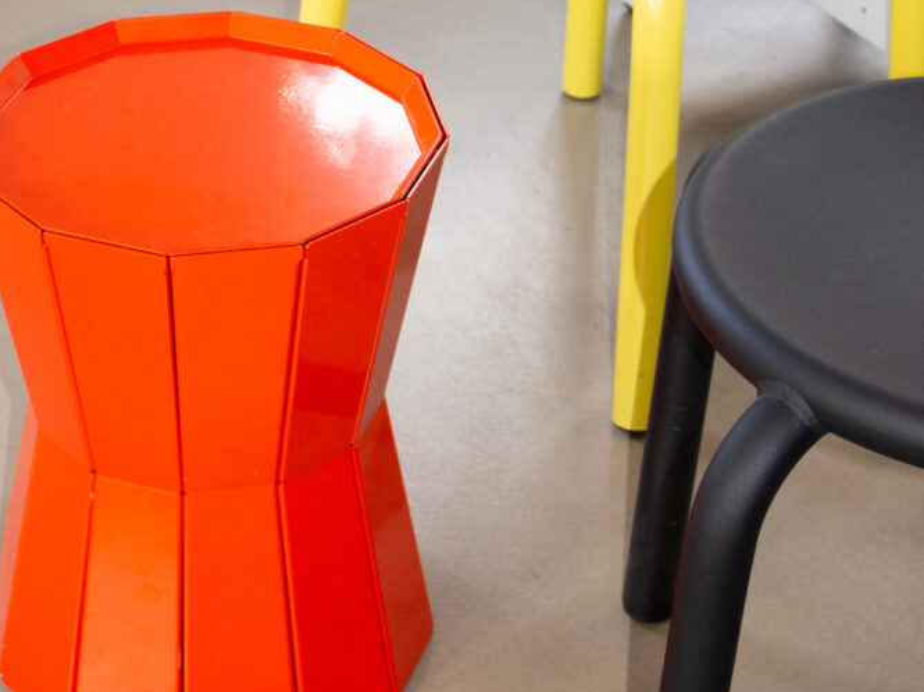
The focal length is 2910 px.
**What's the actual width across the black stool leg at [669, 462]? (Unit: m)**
roughly 0.04 meters

